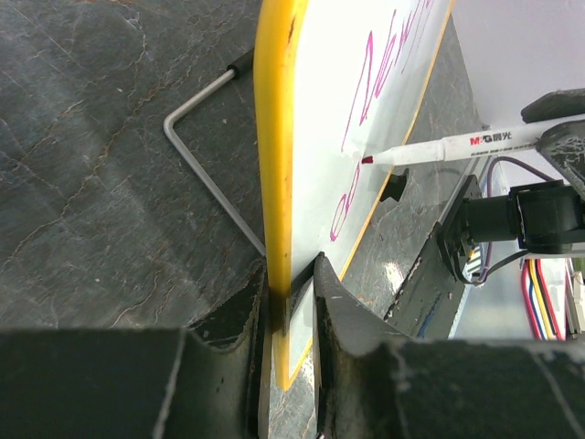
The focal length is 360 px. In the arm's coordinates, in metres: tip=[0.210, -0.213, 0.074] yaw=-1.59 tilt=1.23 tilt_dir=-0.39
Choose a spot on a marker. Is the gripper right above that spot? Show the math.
Marker: at (518, 137)
Spot straight below the gripper: (202, 274)
Gap right in the image ≈ 0.045 m
Gap up in the image ≈ 0.047 m
Image right, in the arm's axes = (cos(yaw), sin(yaw)) = (cos(-1.59), sin(-1.59)) = (-0.019, -1.000)
Image up, in the arm's axes = (-sin(yaw), cos(yaw)) = (1.000, -0.019)
Move = gap right × image right + gap up × image up = 0.045 × (-0.019, -1.000) + 0.047 × (1.000, -0.019) = (0.046, -0.046) m
New position = tip + move = (0.210, -0.213) + (0.046, -0.046) = (0.256, -0.259) m
Length of the move = √(0.046² + (-0.046)²) = 0.065 m
Lined up (within 0.02 m)? 0.065 ≥ 0.02, so no
